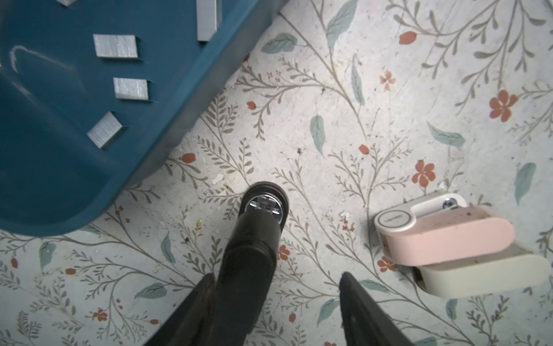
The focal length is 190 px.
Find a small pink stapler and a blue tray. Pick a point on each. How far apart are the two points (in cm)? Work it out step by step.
Small pink stapler: at (431, 231), depth ≈ 11.9 cm
Blue tray: at (62, 178), depth ≈ 11.8 cm
Offset in the image plane ≈ 22.8 cm
Depth offset = 11.9 - 11.8 = 0.1 cm
Distance = √(offset in the image plane² + depth offset²) = √(22.8² + 0.1²) = 22.8 cm
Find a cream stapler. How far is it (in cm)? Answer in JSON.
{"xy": [486, 279], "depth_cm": 12.2}
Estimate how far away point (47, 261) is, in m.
0.172
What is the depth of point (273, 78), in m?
0.134
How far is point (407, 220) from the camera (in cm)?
13.2
